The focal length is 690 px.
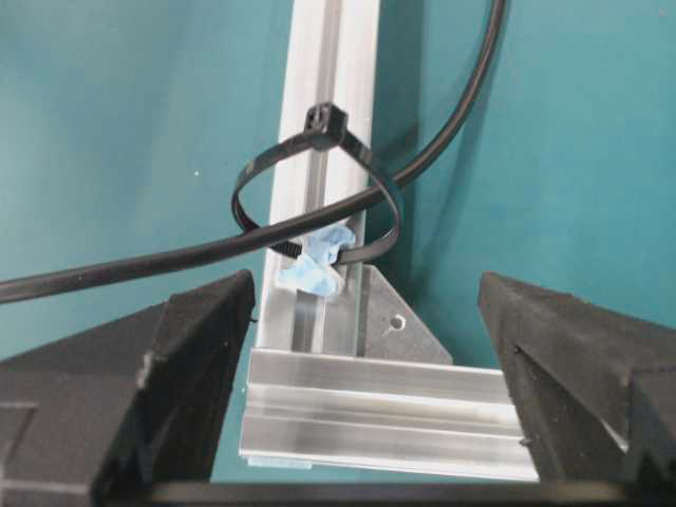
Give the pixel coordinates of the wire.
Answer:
(211,248)

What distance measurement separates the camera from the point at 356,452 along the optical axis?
191 millimetres

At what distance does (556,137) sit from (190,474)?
0.202m

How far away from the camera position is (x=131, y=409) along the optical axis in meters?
0.087

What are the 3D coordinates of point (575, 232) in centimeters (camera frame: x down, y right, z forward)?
(-1.1, 8.8, 25.2)

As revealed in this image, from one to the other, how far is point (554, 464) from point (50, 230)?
0.184 meters

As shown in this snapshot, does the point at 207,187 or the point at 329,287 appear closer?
the point at 329,287

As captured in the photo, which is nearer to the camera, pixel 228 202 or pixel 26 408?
pixel 26 408

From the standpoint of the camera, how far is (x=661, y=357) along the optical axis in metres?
0.096

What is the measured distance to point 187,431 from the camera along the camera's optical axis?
0.120 metres

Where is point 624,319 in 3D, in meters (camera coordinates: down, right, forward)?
(0.009, 0.048, 0.114)

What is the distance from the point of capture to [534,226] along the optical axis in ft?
0.823

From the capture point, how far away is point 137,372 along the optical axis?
94 millimetres

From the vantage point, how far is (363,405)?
0.198 metres

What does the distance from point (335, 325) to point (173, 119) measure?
105 millimetres

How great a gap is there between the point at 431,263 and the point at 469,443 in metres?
0.071

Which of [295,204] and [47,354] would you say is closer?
[47,354]

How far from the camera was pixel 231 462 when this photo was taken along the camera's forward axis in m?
0.217
